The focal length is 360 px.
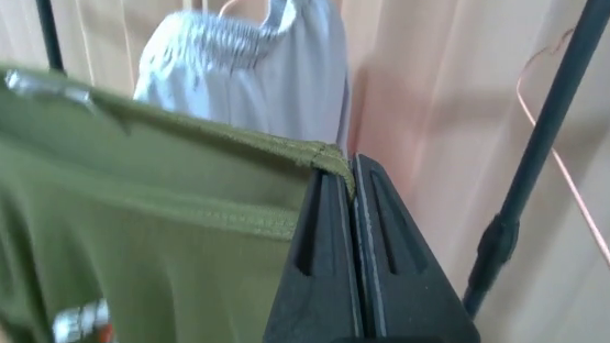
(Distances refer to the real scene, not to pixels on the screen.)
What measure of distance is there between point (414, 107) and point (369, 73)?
10.0 centimetres

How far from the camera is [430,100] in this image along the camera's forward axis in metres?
0.607

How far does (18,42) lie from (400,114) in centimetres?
92.0

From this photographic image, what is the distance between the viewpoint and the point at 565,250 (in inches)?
23.81

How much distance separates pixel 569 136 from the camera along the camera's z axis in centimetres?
54.4

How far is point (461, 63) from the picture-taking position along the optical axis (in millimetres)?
567

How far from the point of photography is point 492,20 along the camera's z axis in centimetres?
53.0

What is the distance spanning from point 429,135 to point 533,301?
391mm

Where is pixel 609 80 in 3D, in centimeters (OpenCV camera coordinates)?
(45.2, -13.5, 50.3)

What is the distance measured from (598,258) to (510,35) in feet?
1.381

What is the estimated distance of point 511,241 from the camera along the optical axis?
377 millimetres

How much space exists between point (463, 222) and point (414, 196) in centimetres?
10.4

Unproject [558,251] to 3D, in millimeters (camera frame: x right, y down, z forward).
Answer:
(457, 143, 609)

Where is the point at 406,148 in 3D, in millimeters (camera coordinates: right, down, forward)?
(189, -42, 656)

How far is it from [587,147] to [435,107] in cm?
24.4

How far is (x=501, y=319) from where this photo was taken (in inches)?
27.70

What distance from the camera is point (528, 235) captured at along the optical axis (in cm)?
62.2

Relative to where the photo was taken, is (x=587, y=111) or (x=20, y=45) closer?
(x=587, y=111)

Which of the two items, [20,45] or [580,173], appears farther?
[20,45]

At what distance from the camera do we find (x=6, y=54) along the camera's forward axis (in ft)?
2.965
